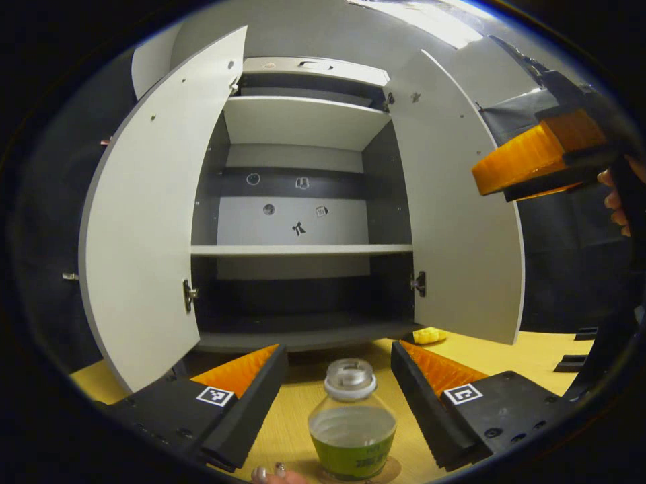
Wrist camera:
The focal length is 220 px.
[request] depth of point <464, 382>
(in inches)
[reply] 2.7 inches
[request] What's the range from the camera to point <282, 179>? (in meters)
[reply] 0.690 meters
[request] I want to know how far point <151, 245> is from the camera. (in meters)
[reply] 0.211 meters
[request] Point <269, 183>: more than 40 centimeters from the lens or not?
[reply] yep
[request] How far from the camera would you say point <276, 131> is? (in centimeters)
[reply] 62.2 centimeters
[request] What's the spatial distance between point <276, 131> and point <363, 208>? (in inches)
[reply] 16.9 inches
